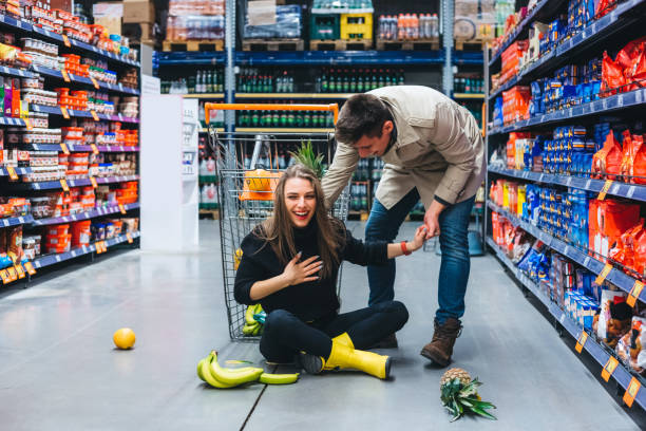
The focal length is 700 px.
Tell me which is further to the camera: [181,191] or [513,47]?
[181,191]

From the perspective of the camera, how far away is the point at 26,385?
9.28 ft

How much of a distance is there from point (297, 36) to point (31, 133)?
557 cm

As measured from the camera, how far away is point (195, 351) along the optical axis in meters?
3.34

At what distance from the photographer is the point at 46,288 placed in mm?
4969

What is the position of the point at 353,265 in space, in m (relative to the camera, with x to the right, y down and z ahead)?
(0.26, 0.44, 6.15)

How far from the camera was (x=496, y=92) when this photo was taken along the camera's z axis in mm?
6465

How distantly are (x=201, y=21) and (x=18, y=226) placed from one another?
601 cm

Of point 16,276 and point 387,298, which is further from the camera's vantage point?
point 16,276

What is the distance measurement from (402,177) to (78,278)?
316 centimetres

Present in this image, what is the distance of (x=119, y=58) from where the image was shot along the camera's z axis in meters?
6.76

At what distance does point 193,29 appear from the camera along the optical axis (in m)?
10.3

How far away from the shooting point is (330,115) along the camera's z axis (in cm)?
1069

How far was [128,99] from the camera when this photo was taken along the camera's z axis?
7172 mm

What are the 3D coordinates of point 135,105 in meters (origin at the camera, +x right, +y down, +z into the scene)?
(-1.91, -1.13, 7.14)

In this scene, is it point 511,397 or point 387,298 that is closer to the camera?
point 511,397

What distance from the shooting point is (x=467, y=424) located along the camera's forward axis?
238 cm

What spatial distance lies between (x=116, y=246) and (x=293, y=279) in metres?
4.93

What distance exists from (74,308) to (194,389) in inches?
72.6

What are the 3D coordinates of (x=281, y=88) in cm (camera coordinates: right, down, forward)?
(-62, -190, 1044)

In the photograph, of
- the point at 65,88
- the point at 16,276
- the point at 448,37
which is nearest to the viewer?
the point at 16,276

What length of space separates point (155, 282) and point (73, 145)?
1.51 metres

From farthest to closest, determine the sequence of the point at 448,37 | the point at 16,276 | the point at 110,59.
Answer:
the point at 448,37
the point at 110,59
the point at 16,276
